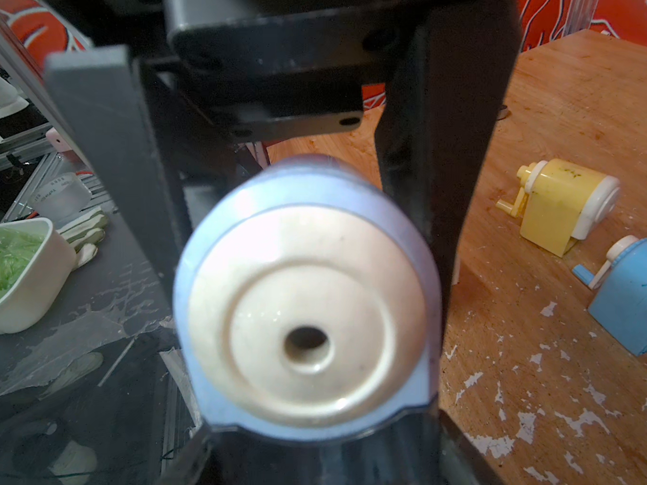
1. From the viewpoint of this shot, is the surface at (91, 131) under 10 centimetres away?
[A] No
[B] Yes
B
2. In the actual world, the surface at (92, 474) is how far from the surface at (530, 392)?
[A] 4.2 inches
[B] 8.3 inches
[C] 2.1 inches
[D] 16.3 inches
D
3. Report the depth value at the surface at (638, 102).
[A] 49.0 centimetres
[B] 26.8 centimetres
A
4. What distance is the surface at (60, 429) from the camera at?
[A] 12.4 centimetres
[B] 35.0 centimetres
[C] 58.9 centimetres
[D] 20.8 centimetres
B
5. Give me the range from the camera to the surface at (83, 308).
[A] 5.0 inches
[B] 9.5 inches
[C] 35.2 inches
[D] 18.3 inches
D
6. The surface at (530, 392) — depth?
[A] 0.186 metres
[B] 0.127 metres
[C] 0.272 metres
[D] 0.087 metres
C
